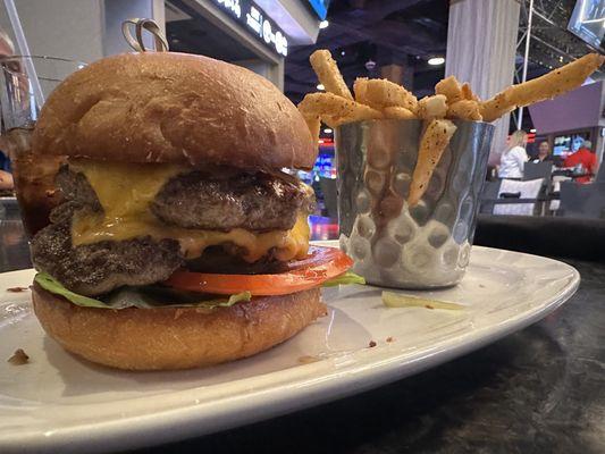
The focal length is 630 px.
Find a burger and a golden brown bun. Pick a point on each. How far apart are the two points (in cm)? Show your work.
Burger: at (176, 216), depth ≈ 24.2 cm
Golden brown bun: at (174, 329), depth ≈ 23.1 cm
Gap in the image plane ≈ 4.2 cm
Depth gap = 24.2 − 23.1 = 1.1 cm
Total distance = √(gap in the image plane² + depth gap²) = √(4.2² + 1.1²) = 4.3 cm
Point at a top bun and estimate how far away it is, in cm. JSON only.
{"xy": [174, 114], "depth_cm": 23.3}
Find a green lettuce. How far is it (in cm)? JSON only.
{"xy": [161, 295], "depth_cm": 24.8}
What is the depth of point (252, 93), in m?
0.253
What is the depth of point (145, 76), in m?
0.238
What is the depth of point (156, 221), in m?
0.245
